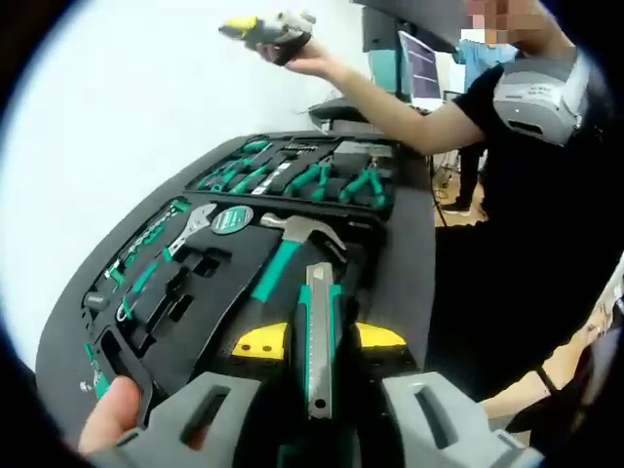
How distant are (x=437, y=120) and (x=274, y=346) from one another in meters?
0.434

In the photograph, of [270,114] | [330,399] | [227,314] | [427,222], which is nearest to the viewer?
[330,399]

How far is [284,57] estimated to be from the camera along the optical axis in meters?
0.289

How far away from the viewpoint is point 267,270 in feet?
0.581

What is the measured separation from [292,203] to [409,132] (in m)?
0.283

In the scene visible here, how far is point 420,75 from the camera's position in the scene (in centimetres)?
46.7

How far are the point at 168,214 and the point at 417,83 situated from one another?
739mm

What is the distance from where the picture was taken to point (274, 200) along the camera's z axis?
25.5 centimetres

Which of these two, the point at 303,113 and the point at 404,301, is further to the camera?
the point at 303,113

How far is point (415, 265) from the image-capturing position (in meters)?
0.186

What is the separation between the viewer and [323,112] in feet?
3.989

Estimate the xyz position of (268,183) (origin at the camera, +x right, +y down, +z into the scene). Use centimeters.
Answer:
(-7.2, -7.7, 30.4)

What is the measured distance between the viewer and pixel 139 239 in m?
0.229

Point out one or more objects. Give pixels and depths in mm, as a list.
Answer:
- round tape measure (231, 218): 235 mm
- hammer (291, 246): 197 mm
- wrench (191, 226): 237 mm
- open toolbox (366, 234): 202 mm
- dark table (398, 292): 161 mm

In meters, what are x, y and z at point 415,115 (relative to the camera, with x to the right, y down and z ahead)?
(0.198, -0.234, 0.325)

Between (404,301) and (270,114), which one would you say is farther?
(270,114)

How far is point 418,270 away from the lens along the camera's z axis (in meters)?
0.182

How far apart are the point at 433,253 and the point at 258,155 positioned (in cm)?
38.0
